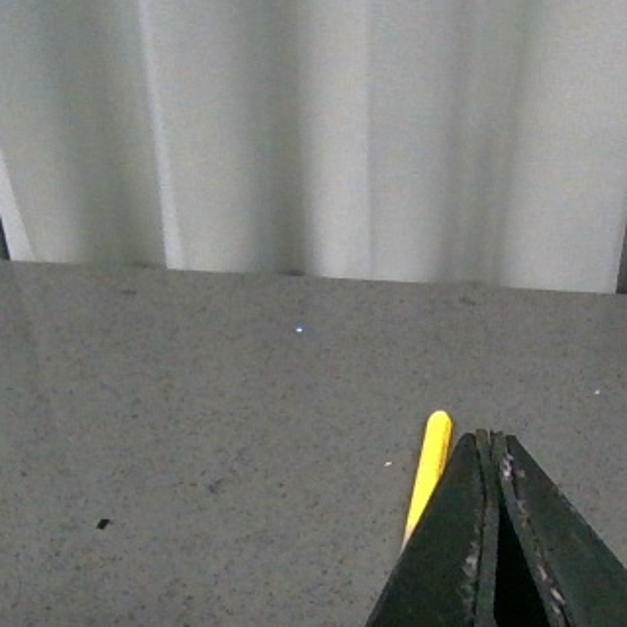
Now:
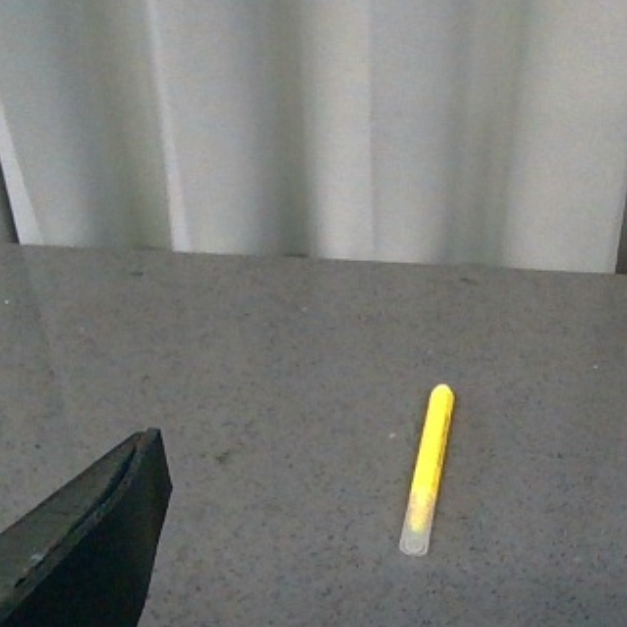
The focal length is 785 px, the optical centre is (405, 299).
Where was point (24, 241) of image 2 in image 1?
[14, 258]
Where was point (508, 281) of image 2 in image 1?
[507, 300]
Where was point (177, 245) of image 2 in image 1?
[170, 263]
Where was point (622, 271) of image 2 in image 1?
[623, 291]
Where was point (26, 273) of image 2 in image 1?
[16, 291]
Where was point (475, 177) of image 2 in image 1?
[474, 194]
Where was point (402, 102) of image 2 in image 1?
[400, 119]
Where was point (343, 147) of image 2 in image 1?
[340, 165]
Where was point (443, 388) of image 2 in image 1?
[441, 414]
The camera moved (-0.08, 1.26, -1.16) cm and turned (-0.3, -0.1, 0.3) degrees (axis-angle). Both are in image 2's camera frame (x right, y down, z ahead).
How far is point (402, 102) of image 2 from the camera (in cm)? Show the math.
Same point in image 1: (400, 119)
Lens distortion: small
Corrected for the turn = (400, 119) rotated by (0.3, 0.1, -0.3) degrees = (400, 115)
Shift in y = 115 − 102 = 13 px
Pixels from centre = 115 − 299 = -184 px
Depth = (focal length × move down − pixels from centre × move ahead) / shift = (785 × 1.26 − (-184) × (-1.16)) / 13 = (989.1 − 213.44) / 13 = 775.66 / 13 = 59.7 cm
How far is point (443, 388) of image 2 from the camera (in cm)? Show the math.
Same point in image 1: (441, 414)
Lens distortion: small
Corrected for the turn = (441, 414) rotated by (0.3, 0.1, -0.3) degrees = (443, 410)
Shift in y = 410 − 388 = 22 px
Pixels from centre = 410 − 299 = 111 px
Depth = (focal length × move down − pixels from centre × move ahead) / shift = (785 × 1.26 − 111 × (-1.16)) / 22 = (989.1 − (-128.76)) / 22 = 1117.86 / 22 = 50.8 cm
